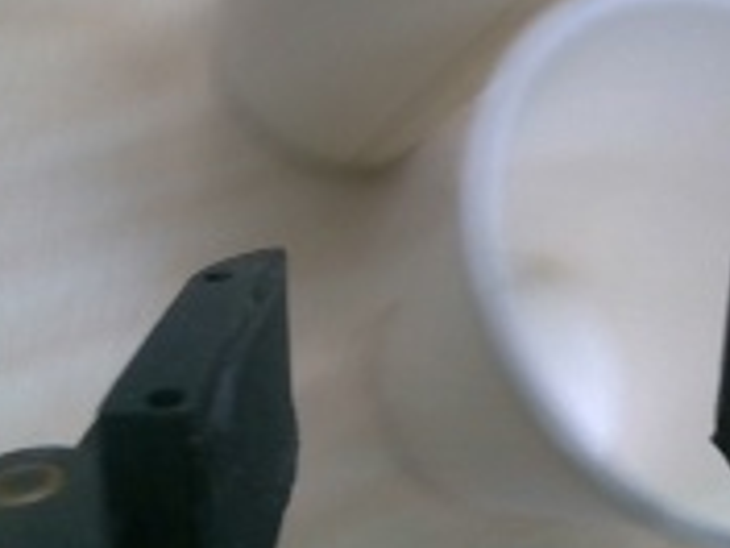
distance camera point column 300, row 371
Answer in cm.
Maybe 18.6 centimeters.
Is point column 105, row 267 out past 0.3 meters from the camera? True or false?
False
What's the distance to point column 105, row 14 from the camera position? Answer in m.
I'd say 0.197 meters.
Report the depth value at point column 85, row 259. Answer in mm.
It's about 179 millimeters away.
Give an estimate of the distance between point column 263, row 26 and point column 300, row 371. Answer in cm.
I'd say 6.8 centimeters.
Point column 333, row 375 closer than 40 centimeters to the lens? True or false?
True
